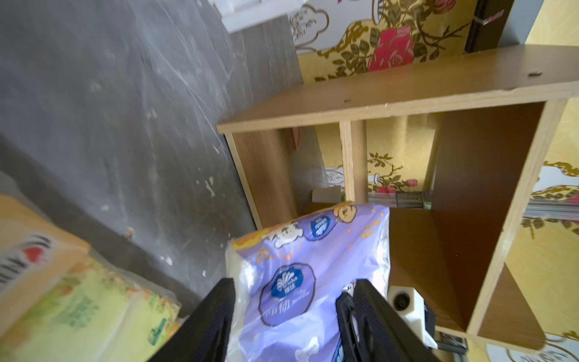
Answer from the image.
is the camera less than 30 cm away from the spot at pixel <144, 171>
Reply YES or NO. YES
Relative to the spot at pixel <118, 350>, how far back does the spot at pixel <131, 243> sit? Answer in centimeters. Looks like 5.4 cm.
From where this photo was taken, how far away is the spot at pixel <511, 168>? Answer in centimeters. Approximately 18.5 cm.
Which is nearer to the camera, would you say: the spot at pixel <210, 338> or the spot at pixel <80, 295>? The spot at pixel <210, 338> is closer to the camera.
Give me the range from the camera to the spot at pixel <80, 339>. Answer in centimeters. Around 10.8 cm.
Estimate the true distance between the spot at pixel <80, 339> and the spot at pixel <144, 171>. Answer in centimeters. Roughly 11.9 cm.
